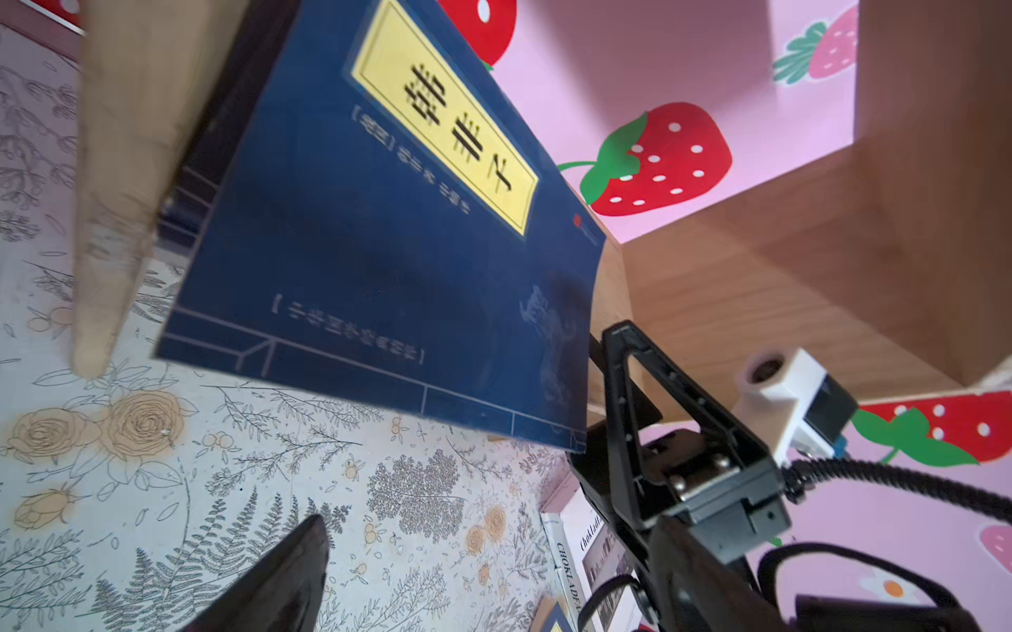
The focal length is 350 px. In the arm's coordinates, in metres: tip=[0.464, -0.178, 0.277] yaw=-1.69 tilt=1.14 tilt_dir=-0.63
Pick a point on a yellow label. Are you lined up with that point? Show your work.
Yellow label: at (402, 69)
Going straight down, the gripper lands at: (218, 525)
Gap right in the picture ≈ -0.045 m (as if seen from straight overhead; perspective puts the point's pixel right of the landing spot)
Gap up in the picture ≈ 0.133 m
Picture right, in the arm's axes = (cos(yaw), sin(yaw)) = (cos(-1.69), sin(-1.69)) = (-0.119, -0.993)
Picture up, in the arm's axes = (-sin(yaw), cos(yaw)) = (0.993, -0.119)
Move = gap right · picture right + gap up · picture up = -0.045 · (-0.119, -0.993) + 0.133 · (0.993, -0.119) = (0.137, 0.029) m
Goal = tip + move = (0.464, -0.178) + (0.137, 0.029) = (0.601, -0.149) m
Distance to move = √(0.137² + 0.029²) = 0.140 m
Lined up (within 0.02 m)? 0.140 ≥ 0.02, so no
